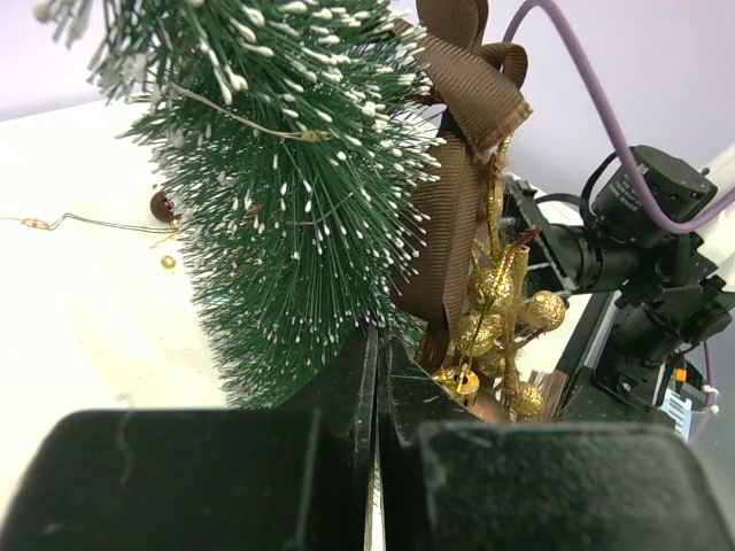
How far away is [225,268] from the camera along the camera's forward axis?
14.4 cm

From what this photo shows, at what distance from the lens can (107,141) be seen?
0.578 metres

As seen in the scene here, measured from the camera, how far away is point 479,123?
117mm

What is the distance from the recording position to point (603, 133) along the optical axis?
74.9 centimetres

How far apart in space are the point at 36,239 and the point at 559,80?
77.8cm

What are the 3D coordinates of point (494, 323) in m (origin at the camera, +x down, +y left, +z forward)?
(0.017, -0.044, 0.164)

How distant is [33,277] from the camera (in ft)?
1.368

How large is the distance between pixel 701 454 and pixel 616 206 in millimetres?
340

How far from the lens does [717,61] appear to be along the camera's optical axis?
0.607m

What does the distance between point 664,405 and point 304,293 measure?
0.542m

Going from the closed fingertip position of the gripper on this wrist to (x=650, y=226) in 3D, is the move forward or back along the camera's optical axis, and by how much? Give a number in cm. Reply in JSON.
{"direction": "forward", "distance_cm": 16.7}

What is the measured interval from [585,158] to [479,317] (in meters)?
0.743

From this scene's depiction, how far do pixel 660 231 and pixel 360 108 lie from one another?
301 millimetres

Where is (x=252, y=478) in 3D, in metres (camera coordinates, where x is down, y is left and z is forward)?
(0.014, 0.008, 0.031)

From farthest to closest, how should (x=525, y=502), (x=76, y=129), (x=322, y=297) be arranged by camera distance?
1. (x=76, y=129)
2. (x=322, y=297)
3. (x=525, y=502)

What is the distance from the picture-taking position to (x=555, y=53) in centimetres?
73.4

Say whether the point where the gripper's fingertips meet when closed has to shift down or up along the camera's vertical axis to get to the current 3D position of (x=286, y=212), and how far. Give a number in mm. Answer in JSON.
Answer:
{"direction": "up", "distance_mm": 37}

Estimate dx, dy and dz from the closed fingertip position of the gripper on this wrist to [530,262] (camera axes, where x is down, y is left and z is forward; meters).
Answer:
(-0.028, -0.102, 0.144)

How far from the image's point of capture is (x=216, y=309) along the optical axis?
15.6 centimetres

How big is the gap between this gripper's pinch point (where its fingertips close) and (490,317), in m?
0.046

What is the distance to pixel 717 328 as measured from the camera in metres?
0.462

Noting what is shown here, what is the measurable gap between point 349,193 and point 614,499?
95 millimetres

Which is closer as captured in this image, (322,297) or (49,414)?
(322,297)

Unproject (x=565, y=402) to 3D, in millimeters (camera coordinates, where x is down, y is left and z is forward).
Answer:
(137, -209, 484)

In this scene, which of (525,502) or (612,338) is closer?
(525,502)

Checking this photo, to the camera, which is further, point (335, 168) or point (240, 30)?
point (335, 168)

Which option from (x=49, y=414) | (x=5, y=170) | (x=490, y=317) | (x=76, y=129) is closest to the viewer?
(x=490, y=317)
